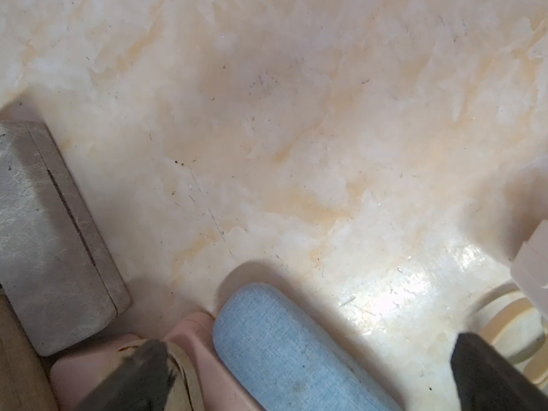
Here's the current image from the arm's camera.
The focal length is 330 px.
Taking the blue case @ (307, 381) as the fixed target, in which direction, right or left, must the grey fabric case @ (9, 177) travel within the frame?
=> right
Does the blue case @ (307, 381) need to move down or up in the image so that it reaches the grey fabric case @ (9, 177)?
=> up
